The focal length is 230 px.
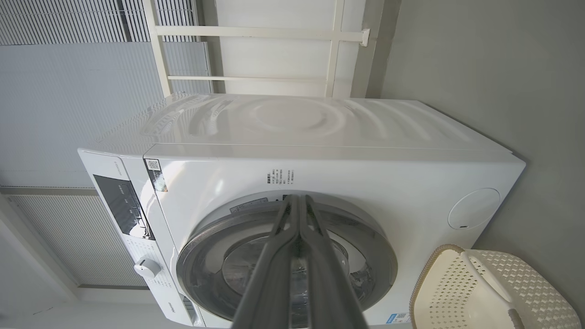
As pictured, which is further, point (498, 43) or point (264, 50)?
point (264, 50)

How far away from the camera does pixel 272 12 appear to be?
0.920 meters

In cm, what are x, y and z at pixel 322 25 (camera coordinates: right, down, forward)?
(12.7, -59.6, 94.6)

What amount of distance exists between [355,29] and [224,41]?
0.576 metres

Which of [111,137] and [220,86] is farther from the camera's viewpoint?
[220,86]

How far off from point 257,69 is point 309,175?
2.649ft

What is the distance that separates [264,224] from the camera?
373mm

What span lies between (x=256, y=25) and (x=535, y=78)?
0.931 metres

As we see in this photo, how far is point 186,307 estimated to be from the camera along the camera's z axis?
0.575 metres

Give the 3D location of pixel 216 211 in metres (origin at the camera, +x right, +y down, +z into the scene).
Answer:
(-0.137, 0.086, 0.400)

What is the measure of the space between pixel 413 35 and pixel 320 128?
0.600 metres

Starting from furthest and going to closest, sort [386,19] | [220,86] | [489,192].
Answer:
[220,86]
[386,19]
[489,192]

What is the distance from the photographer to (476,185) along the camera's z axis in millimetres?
385

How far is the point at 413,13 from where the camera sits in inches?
29.85

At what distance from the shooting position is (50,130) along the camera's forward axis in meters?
1.119

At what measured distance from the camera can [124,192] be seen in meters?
0.390

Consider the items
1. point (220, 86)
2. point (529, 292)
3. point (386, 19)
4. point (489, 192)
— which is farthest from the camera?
point (220, 86)

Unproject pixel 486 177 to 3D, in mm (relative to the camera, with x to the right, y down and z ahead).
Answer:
(332, 22, 375)

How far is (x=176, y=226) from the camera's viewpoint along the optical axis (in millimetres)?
424

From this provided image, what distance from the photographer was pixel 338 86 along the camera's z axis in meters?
1.060

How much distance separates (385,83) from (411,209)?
0.704 metres

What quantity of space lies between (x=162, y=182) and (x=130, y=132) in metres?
0.136

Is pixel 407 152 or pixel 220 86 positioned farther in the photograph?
pixel 220 86
